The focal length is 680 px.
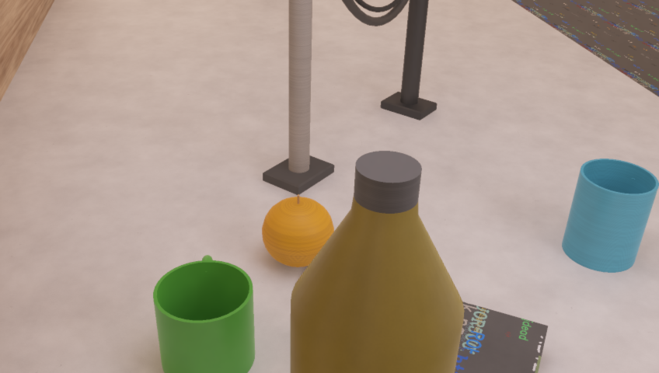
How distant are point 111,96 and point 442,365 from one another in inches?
36.94

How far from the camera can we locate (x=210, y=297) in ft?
2.12

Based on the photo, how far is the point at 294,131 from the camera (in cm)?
87.4

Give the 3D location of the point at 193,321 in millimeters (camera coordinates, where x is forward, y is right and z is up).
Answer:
(557, -111, -110)

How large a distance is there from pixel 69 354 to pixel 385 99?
66.7 cm

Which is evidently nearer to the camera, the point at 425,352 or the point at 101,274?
the point at 425,352

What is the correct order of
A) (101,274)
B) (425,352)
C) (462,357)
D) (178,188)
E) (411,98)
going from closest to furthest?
1. (425,352)
2. (462,357)
3. (101,274)
4. (178,188)
5. (411,98)

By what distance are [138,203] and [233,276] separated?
0.28 meters

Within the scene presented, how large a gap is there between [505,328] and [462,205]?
10.42 inches

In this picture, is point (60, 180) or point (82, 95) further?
point (82, 95)

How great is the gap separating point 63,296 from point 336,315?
1.554 ft

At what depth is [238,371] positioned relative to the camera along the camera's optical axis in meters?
0.60

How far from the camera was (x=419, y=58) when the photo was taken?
107.0 cm

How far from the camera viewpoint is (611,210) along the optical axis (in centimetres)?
72.3

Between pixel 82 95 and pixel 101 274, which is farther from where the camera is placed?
pixel 82 95

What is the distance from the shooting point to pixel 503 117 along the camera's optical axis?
111.2cm

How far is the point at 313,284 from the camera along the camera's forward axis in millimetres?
329

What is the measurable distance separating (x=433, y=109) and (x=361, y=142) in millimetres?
166

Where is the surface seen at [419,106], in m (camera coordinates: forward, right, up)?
(1.102, 0.145, 0.128)

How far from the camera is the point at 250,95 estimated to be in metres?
1.16

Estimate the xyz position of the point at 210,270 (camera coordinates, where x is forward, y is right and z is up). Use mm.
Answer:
(631, -109, -78)

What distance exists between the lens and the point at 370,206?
305mm

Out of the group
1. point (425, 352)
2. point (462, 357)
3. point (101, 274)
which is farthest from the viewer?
point (101, 274)
